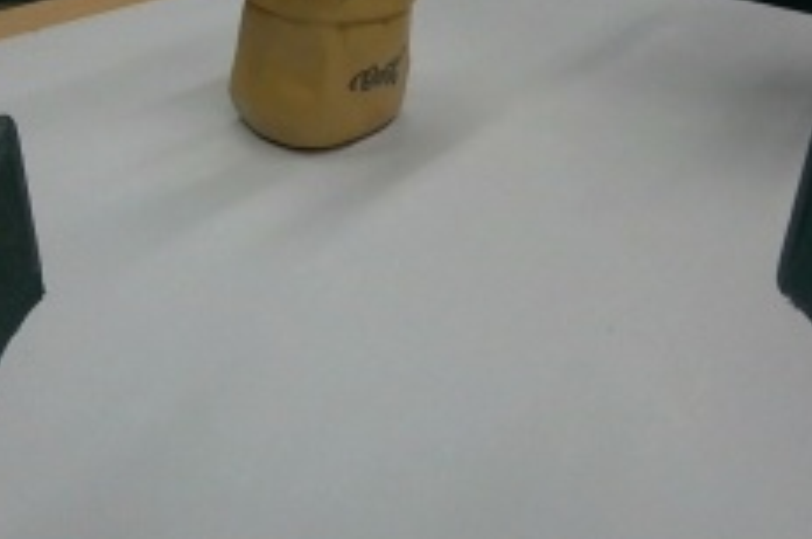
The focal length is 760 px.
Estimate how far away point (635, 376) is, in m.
0.234
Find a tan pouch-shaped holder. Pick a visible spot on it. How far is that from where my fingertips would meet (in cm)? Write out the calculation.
Where the fingertips would meet: at (425, 185), depth ≈ 11.2 cm
Tan pouch-shaped holder: at (316, 82), depth ≈ 32.3 cm
Forward = object depth − fingertip depth = 32.3 − 11.2 = 21.1 cm
Right of the fingertips ≈ -2.7 cm
Down from the fingertips ≈ -4.0 cm
Straight-line distance = √(forward² + right² + down²) = √(21.1² + (-2.7)² + (-4.0)²) = 21.6 cm
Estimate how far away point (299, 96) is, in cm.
32.6
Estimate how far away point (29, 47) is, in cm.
43.1
